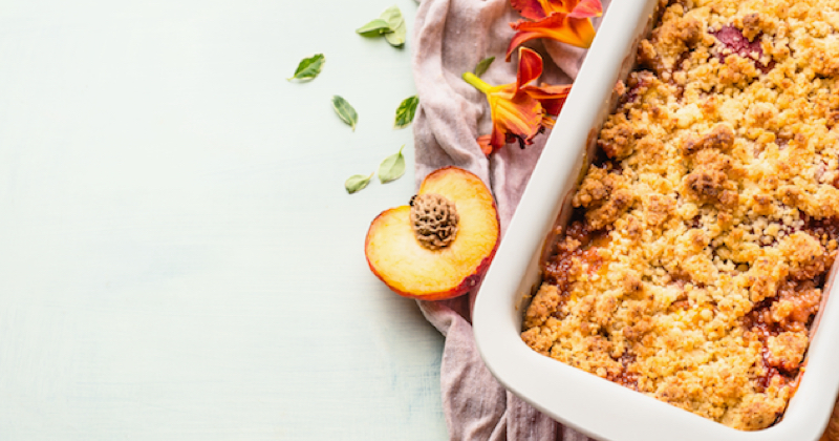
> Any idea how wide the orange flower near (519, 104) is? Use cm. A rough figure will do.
~5 centimetres
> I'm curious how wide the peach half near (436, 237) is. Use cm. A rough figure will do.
~7 centimetres
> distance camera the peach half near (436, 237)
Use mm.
~504 millimetres
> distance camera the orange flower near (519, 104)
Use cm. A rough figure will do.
~52 centimetres
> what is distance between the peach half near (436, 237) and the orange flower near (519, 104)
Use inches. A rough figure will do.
~3 inches
